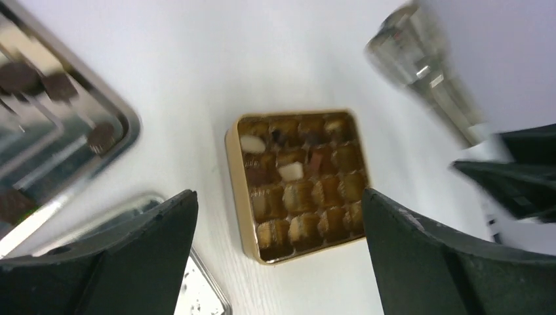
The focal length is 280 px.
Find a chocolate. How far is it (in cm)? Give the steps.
Pixel: (60, 90)
Opposite edges: (48, 94), (70, 81)
Span in the image = sqrt((70 - 48)^2 + (94 - 81)^2) = 26 px
Real span ≈ 2.6 cm
Depth = focal length * real span / span in the image = 280 * 2.6 / 26 = 28.0 cm
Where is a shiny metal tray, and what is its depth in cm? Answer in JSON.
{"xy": [52, 160], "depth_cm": 30.2}
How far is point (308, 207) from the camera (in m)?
0.377
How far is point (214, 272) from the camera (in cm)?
34.5
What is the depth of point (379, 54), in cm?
26.0
